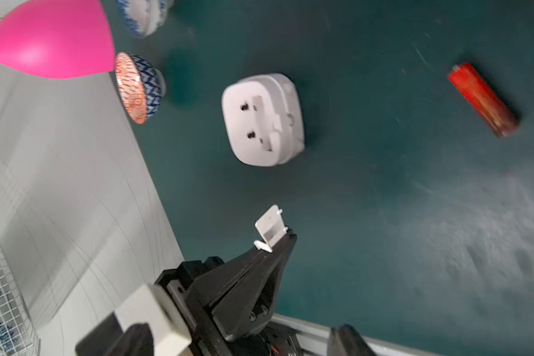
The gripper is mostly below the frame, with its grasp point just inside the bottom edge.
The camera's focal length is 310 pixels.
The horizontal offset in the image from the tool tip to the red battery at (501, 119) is 16.7 cm right.
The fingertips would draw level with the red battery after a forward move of 12.1 cm.
